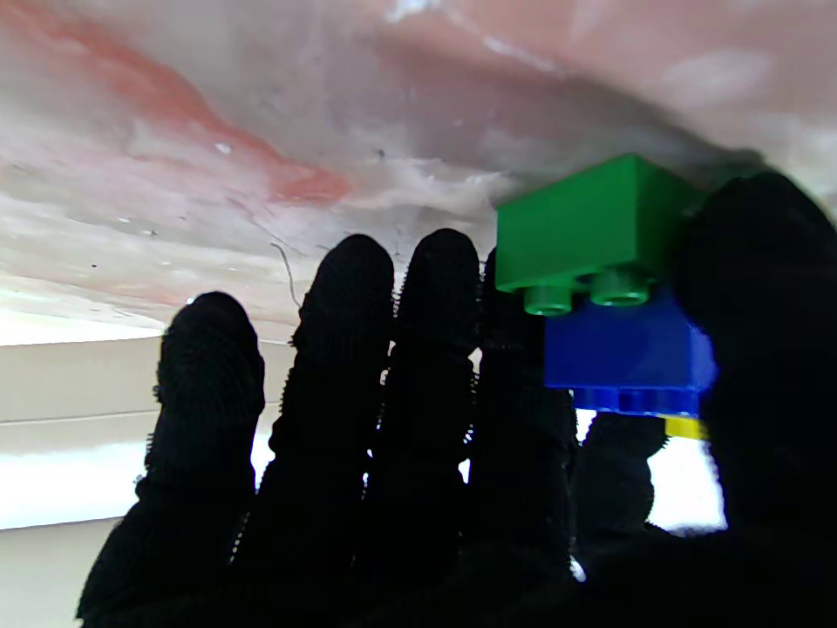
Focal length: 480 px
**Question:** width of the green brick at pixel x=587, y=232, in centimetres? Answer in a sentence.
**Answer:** To fit around the green brick at pixel x=587, y=232, the fingers should spread 3.3 cm.

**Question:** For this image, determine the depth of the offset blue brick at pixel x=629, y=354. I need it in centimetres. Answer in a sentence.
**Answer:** The camera sees the offset blue brick at pixel x=629, y=354 at a depth of 9.0 cm.

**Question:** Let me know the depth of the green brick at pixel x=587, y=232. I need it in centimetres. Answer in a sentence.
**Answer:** The camera is separated from the green brick at pixel x=587, y=232 by 8.3 cm.

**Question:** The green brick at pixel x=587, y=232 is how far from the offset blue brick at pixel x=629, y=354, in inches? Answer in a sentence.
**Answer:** The distance of the offset blue brick at pixel x=629, y=354 from the green brick at pixel x=587, y=232 is about 1.0 in.

